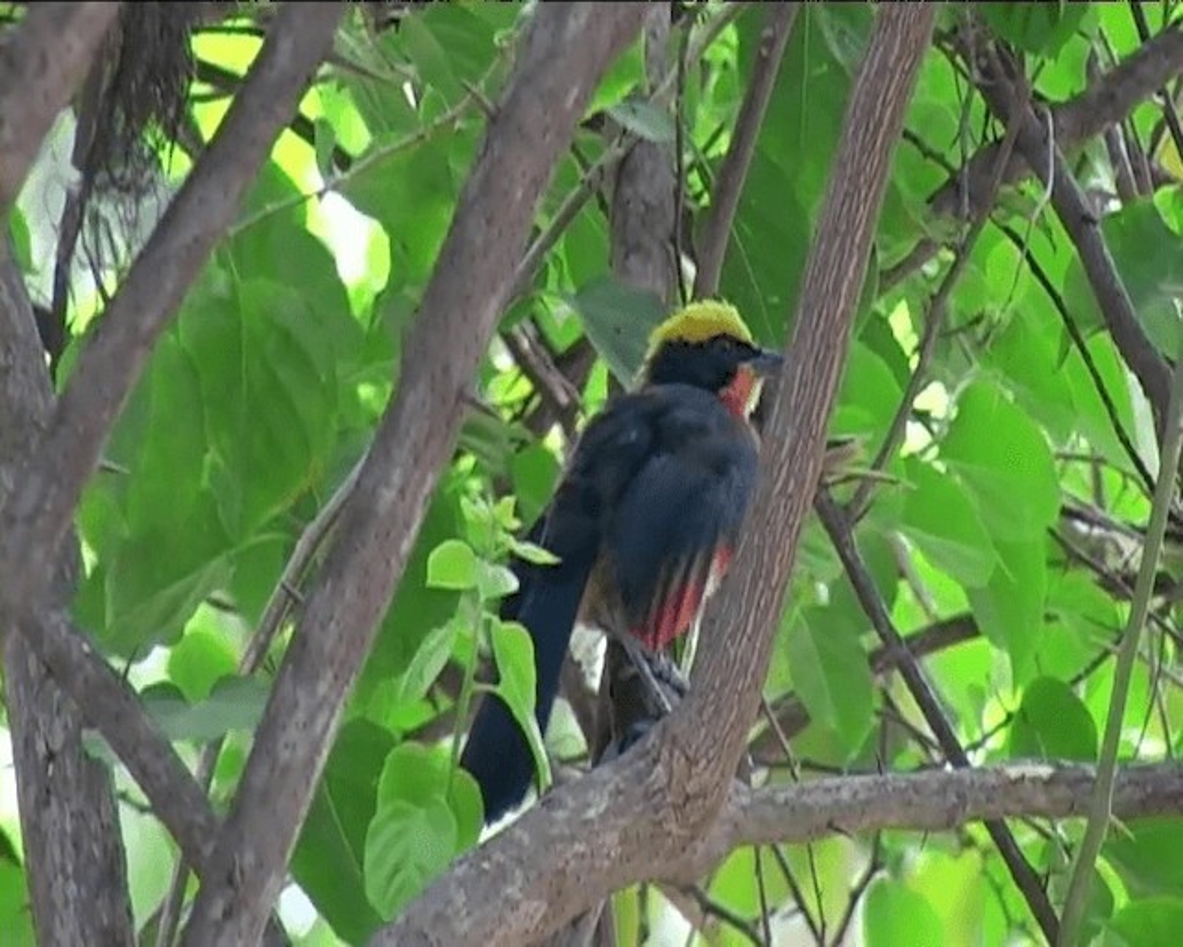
(1) What's the depth of the thin twig at (932, 333) in this frame, in metres? Just the number.
Solution: 1.22
(2) how far away is the diagonal branch at (928, 705) from the camera in this shot
Measure in metres. Just the number.
Solution: 1.28
(3) Which has more distance from the camera: the bird or pixel (263, 128)?
Solution: bird
(4) Quick sanity check: pixel (682, 430) more than 2 metres out from the camera? Write 1 for yes and 0 for no.
Solution: 0
